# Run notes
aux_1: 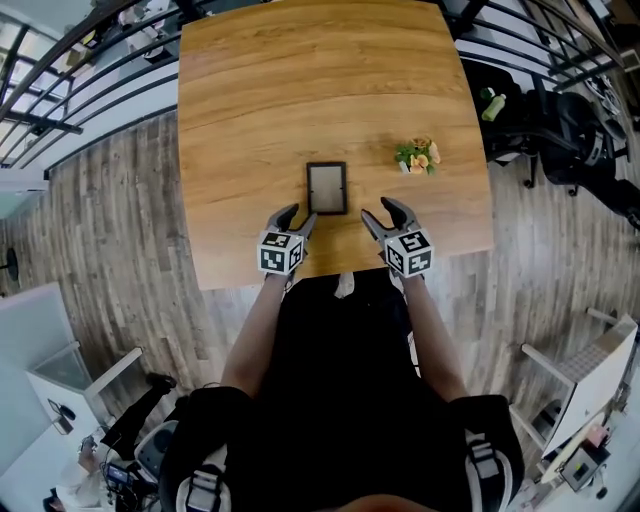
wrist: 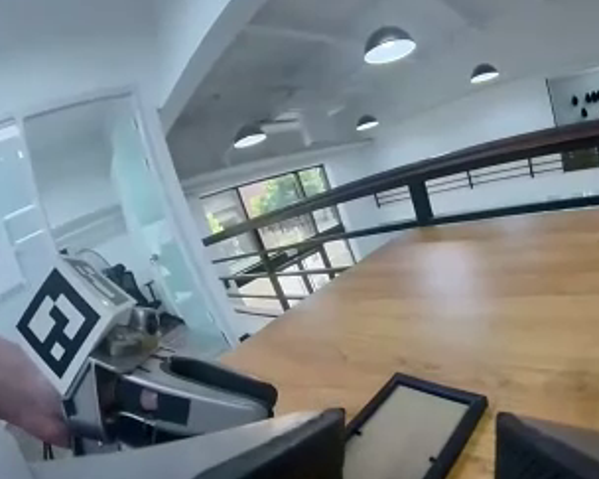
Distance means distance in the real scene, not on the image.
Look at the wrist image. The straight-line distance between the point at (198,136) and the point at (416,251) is 4.9 m.
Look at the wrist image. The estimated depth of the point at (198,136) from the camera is 4.9 m.
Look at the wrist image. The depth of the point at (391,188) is 1.1 m.
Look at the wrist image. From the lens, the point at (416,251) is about 0.7 m away.
